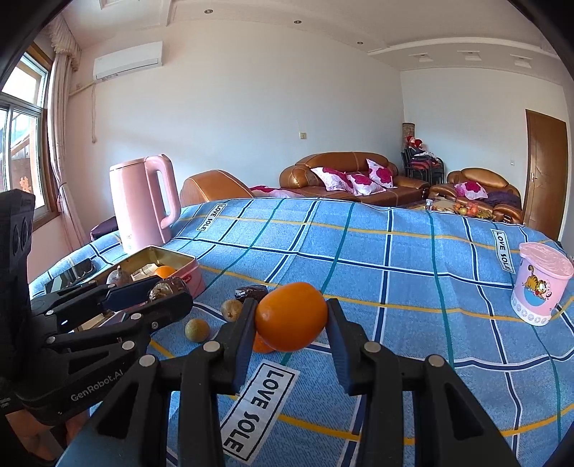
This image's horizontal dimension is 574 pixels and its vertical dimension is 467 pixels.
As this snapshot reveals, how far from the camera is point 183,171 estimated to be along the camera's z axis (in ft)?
6.779

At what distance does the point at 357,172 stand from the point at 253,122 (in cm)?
151.7

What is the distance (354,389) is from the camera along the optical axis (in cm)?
6.4

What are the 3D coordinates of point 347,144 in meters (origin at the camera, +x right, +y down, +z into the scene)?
(0.884, -1.562, 3.006)

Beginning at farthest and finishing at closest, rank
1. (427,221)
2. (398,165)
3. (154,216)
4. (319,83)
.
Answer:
(398,165) → (319,83) → (154,216) → (427,221)

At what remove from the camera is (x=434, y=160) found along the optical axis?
3003 mm

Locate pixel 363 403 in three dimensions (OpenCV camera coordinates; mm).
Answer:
(57, 122, 133)

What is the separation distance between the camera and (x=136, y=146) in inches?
66.56

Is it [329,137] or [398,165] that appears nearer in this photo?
[329,137]

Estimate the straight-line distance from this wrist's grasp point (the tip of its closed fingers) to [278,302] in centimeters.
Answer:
2.5

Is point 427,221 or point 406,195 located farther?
point 406,195

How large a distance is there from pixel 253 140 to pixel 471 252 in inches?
99.43

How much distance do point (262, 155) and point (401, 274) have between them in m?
2.504

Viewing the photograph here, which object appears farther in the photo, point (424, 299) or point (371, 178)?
point (371, 178)

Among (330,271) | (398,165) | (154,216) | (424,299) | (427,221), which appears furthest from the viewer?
(398,165)

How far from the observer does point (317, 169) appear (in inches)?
94.41

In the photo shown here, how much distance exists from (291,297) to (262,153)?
2623 mm

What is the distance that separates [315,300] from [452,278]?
26.4 cm

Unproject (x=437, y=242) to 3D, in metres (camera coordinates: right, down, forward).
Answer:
(0.245, -0.008, 0.304)

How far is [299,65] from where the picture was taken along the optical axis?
2204 millimetres

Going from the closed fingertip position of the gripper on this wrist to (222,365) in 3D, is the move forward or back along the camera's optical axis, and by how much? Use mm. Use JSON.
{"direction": "back", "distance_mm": 59}

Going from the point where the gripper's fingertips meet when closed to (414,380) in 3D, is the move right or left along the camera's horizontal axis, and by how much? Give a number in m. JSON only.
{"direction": "right", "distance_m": 0.045}

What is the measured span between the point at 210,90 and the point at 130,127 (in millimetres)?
952

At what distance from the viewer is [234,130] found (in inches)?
86.15

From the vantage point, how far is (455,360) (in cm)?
14.2

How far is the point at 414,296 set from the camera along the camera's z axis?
0.239 meters

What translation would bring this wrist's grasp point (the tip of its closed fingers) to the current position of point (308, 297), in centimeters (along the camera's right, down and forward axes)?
(0.8, -1.1, -2.2)
